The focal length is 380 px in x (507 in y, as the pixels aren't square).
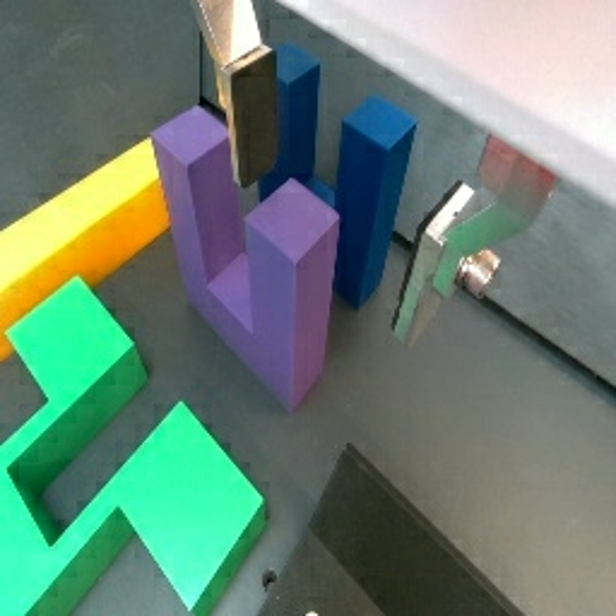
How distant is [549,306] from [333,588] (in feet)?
0.65

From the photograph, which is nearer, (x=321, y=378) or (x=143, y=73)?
(x=321, y=378)

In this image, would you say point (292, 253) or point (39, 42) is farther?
point (39, 42)

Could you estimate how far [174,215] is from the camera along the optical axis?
21.6cm

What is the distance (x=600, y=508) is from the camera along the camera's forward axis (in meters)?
0.21

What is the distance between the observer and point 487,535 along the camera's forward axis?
20.1 cm

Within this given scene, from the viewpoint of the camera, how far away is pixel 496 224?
0.09 m

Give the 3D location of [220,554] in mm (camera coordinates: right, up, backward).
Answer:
(-35, -80, -163)

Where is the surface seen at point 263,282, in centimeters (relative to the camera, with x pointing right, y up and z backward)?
(-1.7, 1.0, -17.7)

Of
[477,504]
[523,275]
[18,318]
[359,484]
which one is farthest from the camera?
[523,275]

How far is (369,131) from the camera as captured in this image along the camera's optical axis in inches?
7.79

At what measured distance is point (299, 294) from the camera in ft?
0.54

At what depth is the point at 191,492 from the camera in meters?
0.17

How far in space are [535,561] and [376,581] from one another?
0.09m

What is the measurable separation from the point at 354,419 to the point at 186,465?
101 mm

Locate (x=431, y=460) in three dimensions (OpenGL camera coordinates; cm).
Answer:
(7.7, -6.6, -22.0)

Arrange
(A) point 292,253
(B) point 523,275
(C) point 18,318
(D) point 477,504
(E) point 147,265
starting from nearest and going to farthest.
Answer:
(A) point 292,253, (D) point 477,504, (C) point 18,318, (B) point 523,275, (E) point 147,265

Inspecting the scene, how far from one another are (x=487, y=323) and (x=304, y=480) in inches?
6.23

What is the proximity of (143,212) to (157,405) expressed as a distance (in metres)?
0.11

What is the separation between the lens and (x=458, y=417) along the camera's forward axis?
0.765 feet

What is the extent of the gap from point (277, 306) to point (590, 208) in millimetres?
219

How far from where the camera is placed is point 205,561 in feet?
0.53
